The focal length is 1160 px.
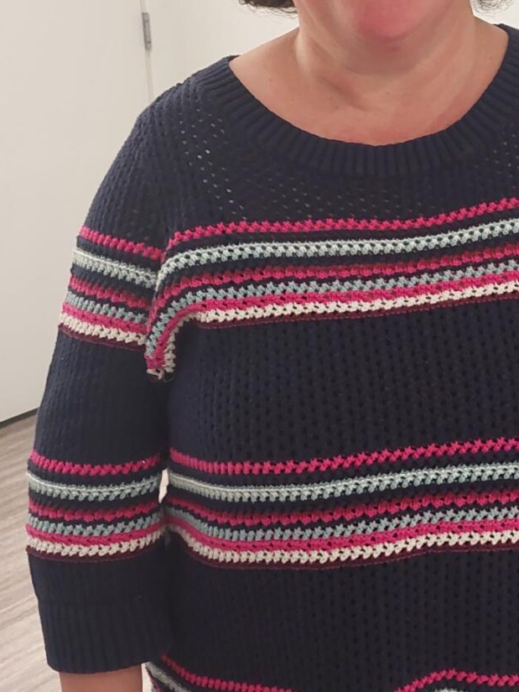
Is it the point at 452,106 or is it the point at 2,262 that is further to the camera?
the point at 2,262

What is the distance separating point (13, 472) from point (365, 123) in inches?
92.2

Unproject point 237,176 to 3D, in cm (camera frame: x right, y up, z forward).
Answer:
(-2, 13, 87)

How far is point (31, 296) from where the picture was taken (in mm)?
3203

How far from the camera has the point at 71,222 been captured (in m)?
3.22

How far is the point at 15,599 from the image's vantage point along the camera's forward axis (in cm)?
257

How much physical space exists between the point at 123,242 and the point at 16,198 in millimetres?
2283

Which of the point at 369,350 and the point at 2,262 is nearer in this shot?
the point at 369,350

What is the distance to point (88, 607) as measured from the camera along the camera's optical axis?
0.96 meters

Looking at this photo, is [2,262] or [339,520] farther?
[2,262]

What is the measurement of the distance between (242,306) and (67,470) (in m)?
0.20

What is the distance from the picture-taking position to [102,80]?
317 centimetres

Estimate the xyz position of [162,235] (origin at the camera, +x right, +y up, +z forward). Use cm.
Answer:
(-7, 8, 88)

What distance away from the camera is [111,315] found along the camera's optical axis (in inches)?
35.3

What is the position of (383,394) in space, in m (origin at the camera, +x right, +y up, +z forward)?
(0.09, -0.03, 0.86)

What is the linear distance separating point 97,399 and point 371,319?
8.7 inches

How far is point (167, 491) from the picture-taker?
98 centimetres

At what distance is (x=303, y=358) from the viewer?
86cm

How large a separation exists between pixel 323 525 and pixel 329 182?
0.25 m

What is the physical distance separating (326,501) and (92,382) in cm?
20

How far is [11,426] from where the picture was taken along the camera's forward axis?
3.28m
